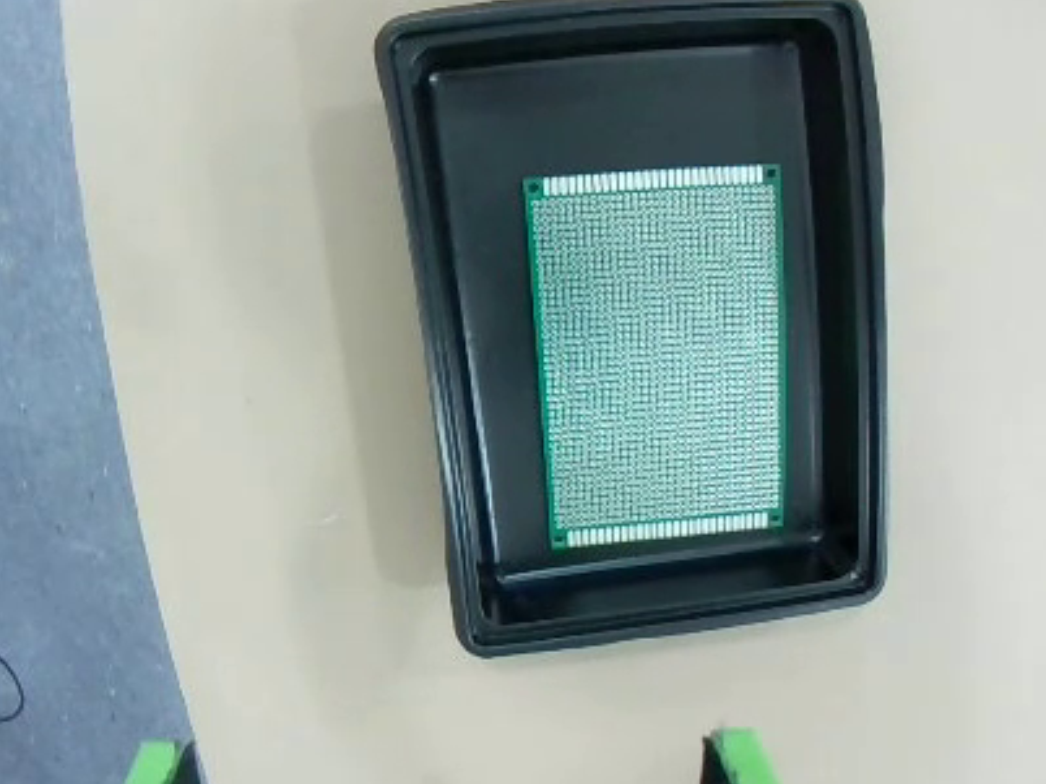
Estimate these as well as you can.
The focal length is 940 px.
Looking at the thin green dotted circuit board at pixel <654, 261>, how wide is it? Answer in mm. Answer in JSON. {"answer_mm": 80}
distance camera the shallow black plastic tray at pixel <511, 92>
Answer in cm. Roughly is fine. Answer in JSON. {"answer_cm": 26}
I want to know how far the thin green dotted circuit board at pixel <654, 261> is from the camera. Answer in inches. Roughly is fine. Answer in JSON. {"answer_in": 11}
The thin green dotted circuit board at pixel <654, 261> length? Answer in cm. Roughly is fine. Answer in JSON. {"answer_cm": 12}
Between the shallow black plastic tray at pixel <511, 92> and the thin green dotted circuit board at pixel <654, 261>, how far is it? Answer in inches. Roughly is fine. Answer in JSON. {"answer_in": 3}
